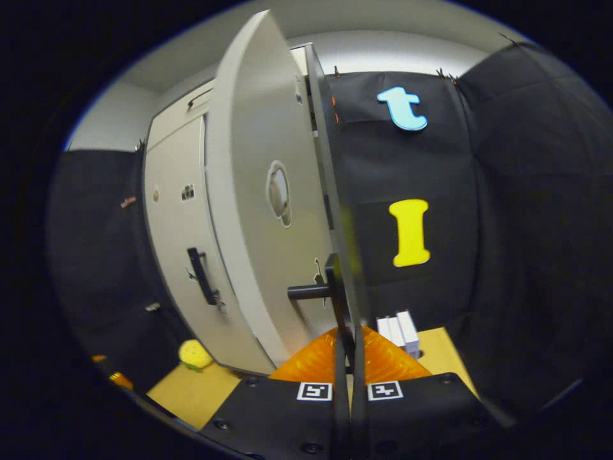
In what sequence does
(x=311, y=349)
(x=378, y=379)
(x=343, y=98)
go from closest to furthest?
(x=378, y=379) < (x=311, y=349) < (x=343, y=98)

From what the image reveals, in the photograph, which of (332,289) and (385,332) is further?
(385,332)

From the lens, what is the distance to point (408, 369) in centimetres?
6.4

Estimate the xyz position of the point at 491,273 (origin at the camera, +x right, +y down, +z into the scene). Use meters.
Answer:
(0.748, 0.207, 0.568)

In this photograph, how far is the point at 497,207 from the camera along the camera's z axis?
0.55 m

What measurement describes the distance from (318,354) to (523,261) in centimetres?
92.2

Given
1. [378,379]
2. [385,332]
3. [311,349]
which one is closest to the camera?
[378,379]

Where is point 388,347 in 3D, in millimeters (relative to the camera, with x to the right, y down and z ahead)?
(42, 75, 90)

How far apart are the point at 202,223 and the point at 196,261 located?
53 millimetres

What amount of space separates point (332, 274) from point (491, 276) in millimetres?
898

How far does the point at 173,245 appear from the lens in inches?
8.88

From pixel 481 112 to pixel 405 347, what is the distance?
1001 millimetres

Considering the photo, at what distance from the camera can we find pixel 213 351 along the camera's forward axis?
27.1cm

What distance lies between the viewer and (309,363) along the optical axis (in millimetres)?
84

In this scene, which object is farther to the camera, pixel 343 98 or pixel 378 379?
pixel 343 98

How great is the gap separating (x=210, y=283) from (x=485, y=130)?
1.04 m

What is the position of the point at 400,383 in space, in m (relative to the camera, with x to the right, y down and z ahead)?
(0.033, 0.070, 0.053)

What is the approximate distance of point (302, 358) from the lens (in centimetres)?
8.9

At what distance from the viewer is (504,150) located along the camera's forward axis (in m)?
0.47

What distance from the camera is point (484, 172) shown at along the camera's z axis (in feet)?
1.68

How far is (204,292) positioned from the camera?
22.8 cm

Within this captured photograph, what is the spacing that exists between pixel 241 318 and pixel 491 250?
87.5 cm
